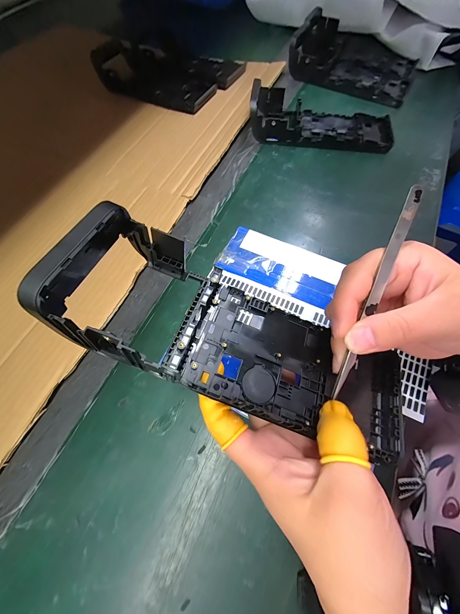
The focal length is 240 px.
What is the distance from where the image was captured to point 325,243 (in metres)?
0.287

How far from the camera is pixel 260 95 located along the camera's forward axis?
373mm

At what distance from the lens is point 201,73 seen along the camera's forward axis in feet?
1.442

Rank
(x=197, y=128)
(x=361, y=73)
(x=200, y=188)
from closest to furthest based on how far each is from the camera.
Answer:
(x=200, y=188)
(x=197, y=128)
(x=361, y=73)

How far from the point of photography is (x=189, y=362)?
0.143 metres

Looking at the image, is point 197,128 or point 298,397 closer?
point 298,397

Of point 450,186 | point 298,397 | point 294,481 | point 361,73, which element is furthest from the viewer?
point 450,186

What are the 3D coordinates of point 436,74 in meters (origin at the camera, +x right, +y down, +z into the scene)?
(0.399, -0.448, 0.456)

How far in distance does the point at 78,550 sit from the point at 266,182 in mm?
424

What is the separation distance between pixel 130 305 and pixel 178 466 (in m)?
0.163

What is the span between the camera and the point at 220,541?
17.9 cm

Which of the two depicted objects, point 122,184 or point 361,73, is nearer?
point 122,184

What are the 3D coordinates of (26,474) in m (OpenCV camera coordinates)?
(-0.172, 0.142, 0.200)

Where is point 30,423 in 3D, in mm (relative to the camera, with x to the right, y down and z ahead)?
(-177, 103, 208)

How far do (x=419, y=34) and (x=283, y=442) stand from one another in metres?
0.737

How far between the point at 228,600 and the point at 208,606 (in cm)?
1.5

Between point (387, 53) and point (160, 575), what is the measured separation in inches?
33.66

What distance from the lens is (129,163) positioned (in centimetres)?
35.7

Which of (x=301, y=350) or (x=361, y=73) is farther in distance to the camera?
(x=361, y=73)

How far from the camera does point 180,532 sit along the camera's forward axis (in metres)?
0.184

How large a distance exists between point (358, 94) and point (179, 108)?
0.311 metres

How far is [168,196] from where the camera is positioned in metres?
0.314

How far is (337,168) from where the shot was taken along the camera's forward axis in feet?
1.139
